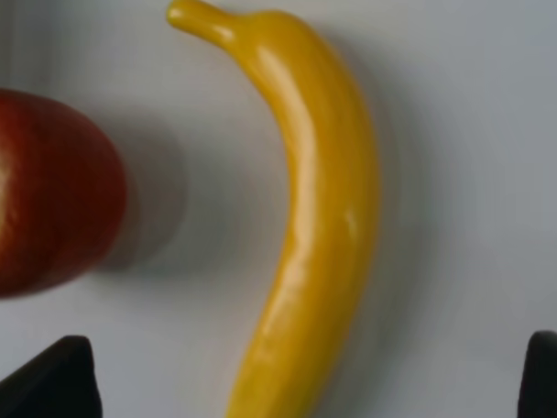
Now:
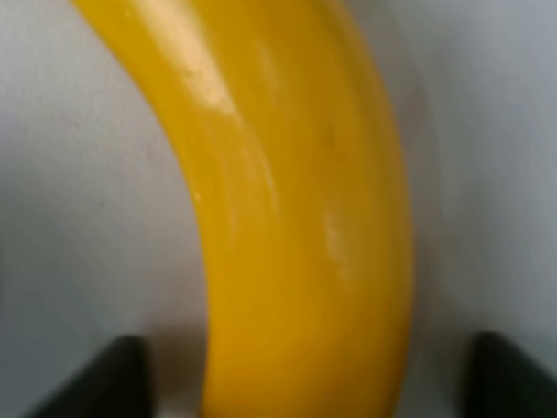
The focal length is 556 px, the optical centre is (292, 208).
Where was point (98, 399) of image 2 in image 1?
on the gripper
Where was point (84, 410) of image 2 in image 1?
on the gripper
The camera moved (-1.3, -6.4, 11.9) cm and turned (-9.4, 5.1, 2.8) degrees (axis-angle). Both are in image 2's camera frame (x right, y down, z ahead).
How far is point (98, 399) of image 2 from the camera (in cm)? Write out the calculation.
Same point in image 1: it moves with the camera, so can't triangulate
Depth ≈ 9.0 cm
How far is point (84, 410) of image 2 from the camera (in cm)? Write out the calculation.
Same point in image 1: it moves with the camera, so can't triangulate
Depth ≈ 8.7 cm
